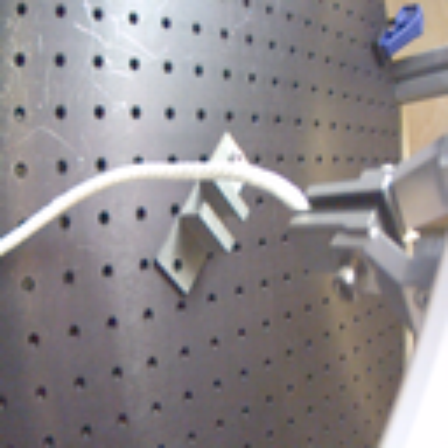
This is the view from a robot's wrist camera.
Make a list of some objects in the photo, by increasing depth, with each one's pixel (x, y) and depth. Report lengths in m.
gray metal bracket: [197, 232]; 0.243 m
blue clamp: [407, 26]; 0.383 m

